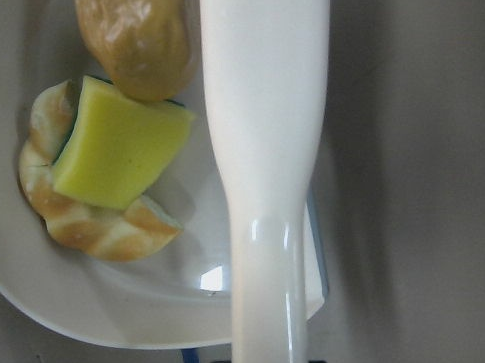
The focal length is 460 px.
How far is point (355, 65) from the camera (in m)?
0.230
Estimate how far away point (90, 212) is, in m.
0.242
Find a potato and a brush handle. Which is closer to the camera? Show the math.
Potato: pixel (137, 32), depth: about 19.4 cm
Brush handle: pixel (264, 29), depth: about 14.7 cm
Compare the depths: 14.7 < 19.4
Closer: brush handle
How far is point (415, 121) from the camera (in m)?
0.230
